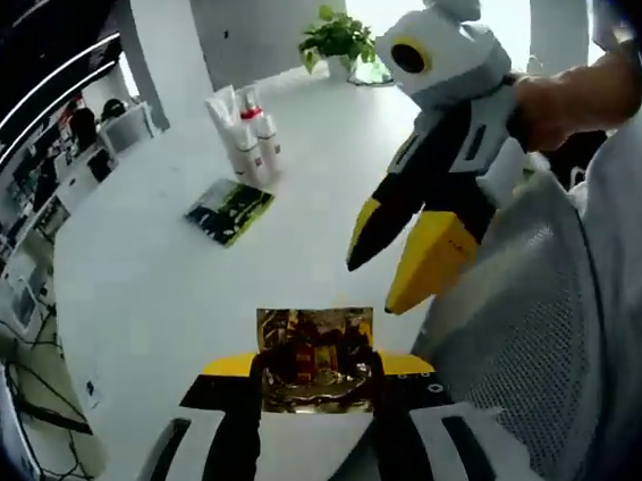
1. Is the separation between point [272, 423] and the camera under 110 mm?
no
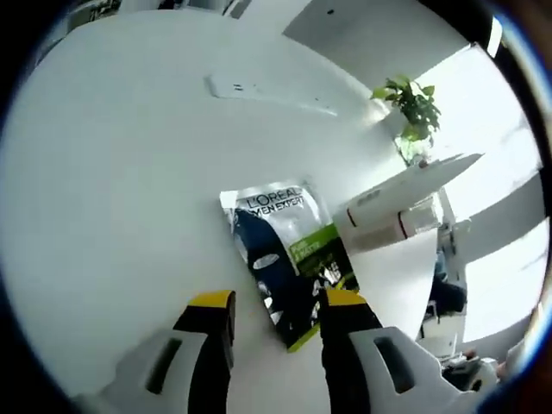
2. Is the separation between point [319, 217] and the camera under 300 mm?
yes
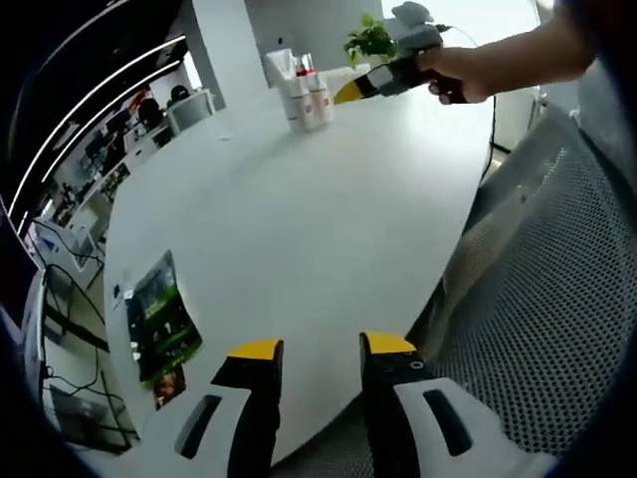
3. Is the separation between point [371, 266] and the camera under 410 mm?
yes
